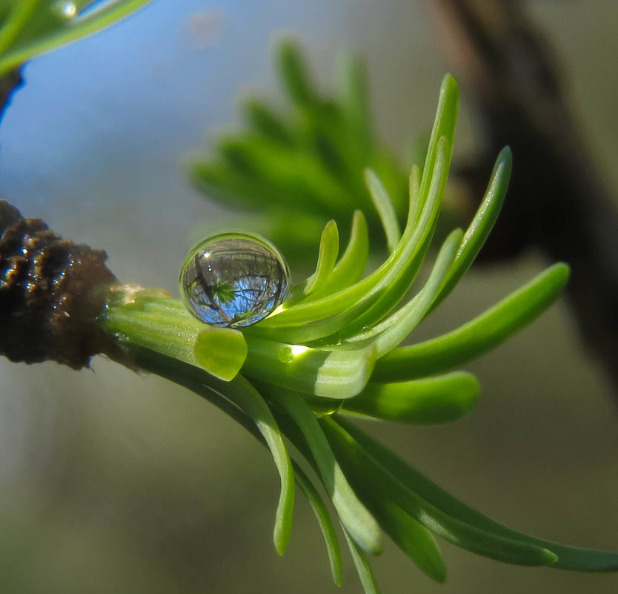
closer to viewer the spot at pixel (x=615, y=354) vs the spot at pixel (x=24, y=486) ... spot at pixel (x=615, y=354)
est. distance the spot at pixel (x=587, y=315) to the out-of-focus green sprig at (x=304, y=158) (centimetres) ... 3
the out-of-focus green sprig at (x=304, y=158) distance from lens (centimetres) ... 7
